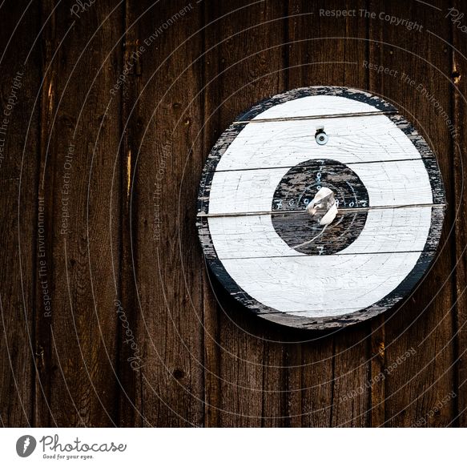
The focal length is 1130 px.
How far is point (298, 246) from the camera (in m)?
2.09
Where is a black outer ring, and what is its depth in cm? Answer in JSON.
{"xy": [348, 316], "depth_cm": 208.5}
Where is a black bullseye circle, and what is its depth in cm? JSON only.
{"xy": [304, 193], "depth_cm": 209.7}
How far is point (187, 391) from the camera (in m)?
2.17
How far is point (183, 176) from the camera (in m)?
2.18
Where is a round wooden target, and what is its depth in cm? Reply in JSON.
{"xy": [307, 187], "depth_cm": 209.6}
